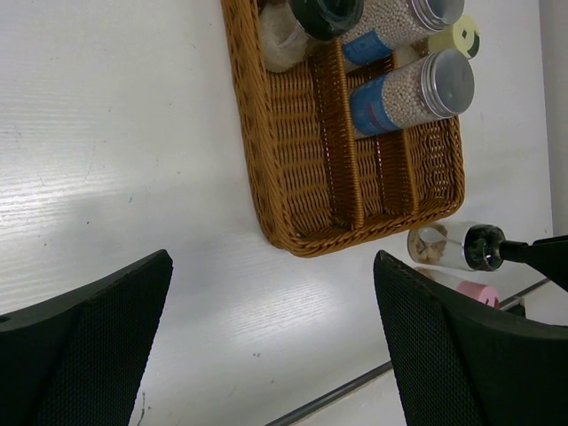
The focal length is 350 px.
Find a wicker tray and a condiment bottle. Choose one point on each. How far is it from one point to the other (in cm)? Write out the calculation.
Wicker tray: at (330, 191), depth ≈ 42.0 cm
Condiment bottle: at (432, 89), depth ≈ 29.4 cm
Offset across the image ≈ 10.5 cm
Depth offset = 42.0 − 29.4 = 12.6 cm
Distance = √(offset across the image² + depth offset²) = √(10.5² + 12.6²) = 16.4 cm
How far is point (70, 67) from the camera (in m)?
0.290
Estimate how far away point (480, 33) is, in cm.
59.3
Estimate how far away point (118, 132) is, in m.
0.310
